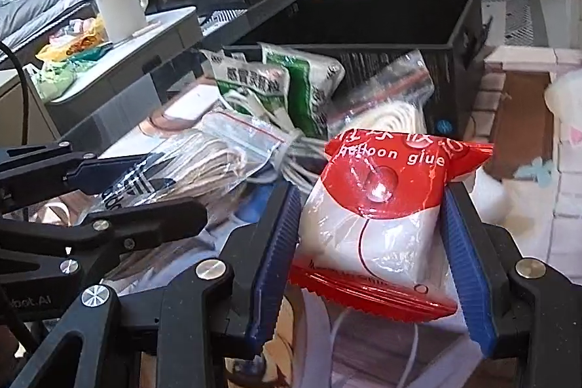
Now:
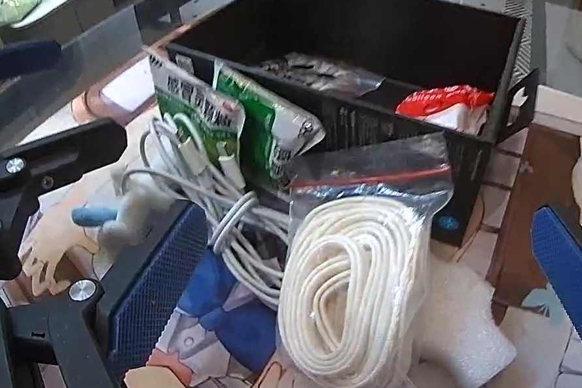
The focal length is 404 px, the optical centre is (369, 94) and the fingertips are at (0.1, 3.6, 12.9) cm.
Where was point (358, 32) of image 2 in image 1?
[363, 28]
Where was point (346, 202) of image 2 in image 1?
[364, 113]
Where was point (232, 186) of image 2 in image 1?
[284, 132]
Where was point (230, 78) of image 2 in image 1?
[275, 53]
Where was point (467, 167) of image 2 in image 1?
[442, 71]
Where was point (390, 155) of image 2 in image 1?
[389, 77]
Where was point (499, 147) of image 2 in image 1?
[482, 84]
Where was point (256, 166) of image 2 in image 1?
[300, 115]
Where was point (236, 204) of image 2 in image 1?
[289, 137]
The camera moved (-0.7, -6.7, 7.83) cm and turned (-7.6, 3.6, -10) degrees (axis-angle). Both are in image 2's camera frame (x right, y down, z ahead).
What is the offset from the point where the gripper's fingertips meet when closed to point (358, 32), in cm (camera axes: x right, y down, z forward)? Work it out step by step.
Same point in image 1: (363, 28)
Lens distortion: small
With the camera's turn undone = (363, 28) rotated by (7.6, -3.6, 10) degrees = (354, -31)
Shift in y = -31 − 32 = -63 px
Pixels from centre = -31 − 94 = -125 px
Depth = (focal length × move down − pixels from centre × move ahead) / shift = (404 × (-6.7) − (-125) × 7.83) / (-63) = (-2706.8 − (-978.75)) / (-63) = -1728.05 / (-63) = 27.4 cm
Right of the camera = (x − centre x) × depth / focal length = (358 − 369) × 27.4 / 404 = -0.7 cm
Down from the camera = (y − centre y) × depth / focal length = (32 − 94) × 27.4 / 404 = -4.2 cm
From the fingertips = (right, down, depth) − fingertips = (-0.7, -4.2, 27.4) − (0.1, 3.6, 12.9) = (-0.8, -7.8, 14.5) cm
Between the fingers? no
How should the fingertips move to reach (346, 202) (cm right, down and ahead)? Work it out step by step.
Same point in image 1: (364, 113)
Lens distortion: small
With the camera's turn undone = (364, 113) rotated by (7.6, -3.6, 10) degrees = (340, 56)
Shift in y = 56 − 202 = -146 px
Pixels from centre = 56 − 94 = -38 px
Depth = (focal length × move down − pixels from centre × move ahead) / shift = (404 × (-6.7) − (-38) × 7.83) / (-146) = (-2706.8 − (-297.54)) / (-146) = -2409.26 / (-146) = 16.5 cm
Right of the camera = (x − centre x) × depth / focal length = (346 − 369) × 16.5 / 404 = -0.9 cm
Down from the camera = (y − centre y) × depth / focal length = (202 − 94) × 16.5 / 404 = 4.4 cm
From the fingertips = (right, down, depth) − fingertips = (-0.9, 4.4, 16.5) − (0.1, 3.6, 12.9) = (-1.0, 0.8, 3.6) cm
Between the fingers? no
